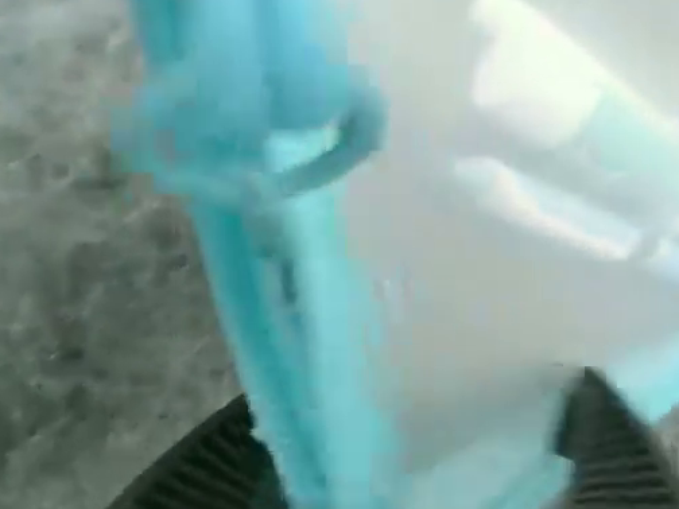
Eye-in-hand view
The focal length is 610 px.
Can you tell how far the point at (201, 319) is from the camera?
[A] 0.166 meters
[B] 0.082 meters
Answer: A
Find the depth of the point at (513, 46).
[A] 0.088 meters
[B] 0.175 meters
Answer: B
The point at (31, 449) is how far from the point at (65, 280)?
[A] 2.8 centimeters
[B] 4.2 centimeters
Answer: B
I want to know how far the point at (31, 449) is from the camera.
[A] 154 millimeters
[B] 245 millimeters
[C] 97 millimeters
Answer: A
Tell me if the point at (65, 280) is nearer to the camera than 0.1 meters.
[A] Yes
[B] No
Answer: B
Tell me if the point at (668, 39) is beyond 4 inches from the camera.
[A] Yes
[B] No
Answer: A
